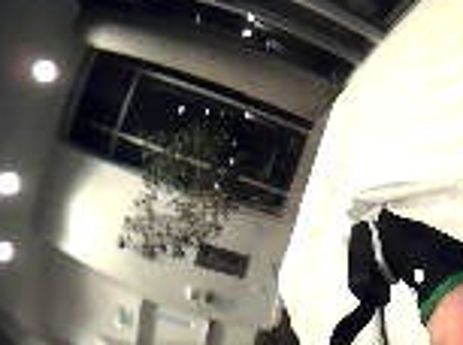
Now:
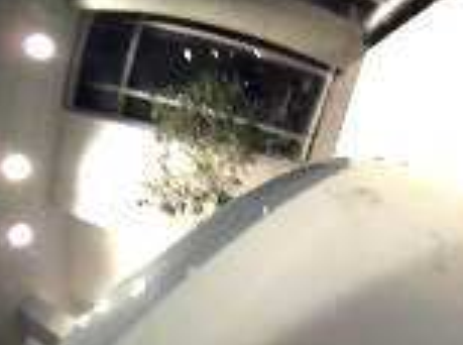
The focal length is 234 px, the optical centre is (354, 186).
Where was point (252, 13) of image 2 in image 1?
[243, 73]
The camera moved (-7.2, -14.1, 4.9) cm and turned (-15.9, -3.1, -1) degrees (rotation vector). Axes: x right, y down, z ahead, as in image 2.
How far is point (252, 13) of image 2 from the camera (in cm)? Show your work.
Match in image 1: (243, 73)
Lens distortion: too large to triangulate
Depth by eye ≈ 164.1 cm
